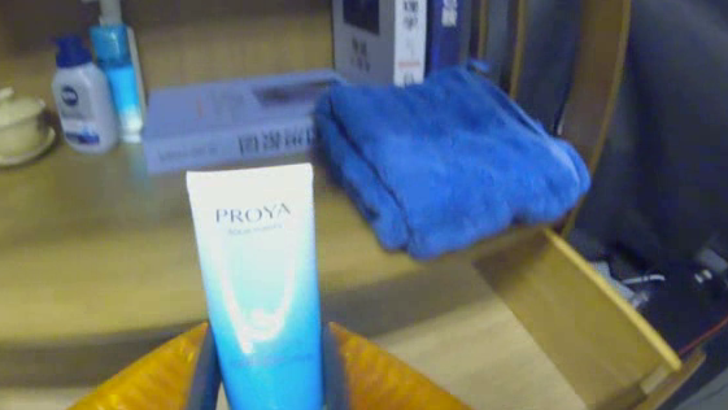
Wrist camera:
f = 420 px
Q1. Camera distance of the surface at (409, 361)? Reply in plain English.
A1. The camera is separated from the surface at (409, 361) by 32.8 cm.

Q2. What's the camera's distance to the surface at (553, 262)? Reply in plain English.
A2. The distance between the lens and the surface at (553, 262) is 32.1 cm.

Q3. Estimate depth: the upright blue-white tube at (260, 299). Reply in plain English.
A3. Along the camera's viewing axis, the upright blue-white tube at (260, 299) is 12.1 cm out.

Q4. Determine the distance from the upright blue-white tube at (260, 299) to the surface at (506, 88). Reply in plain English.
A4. The distance of the upright blue-white tube at (260, 299) from the surface at (506, 88) is about 31.4 cm.

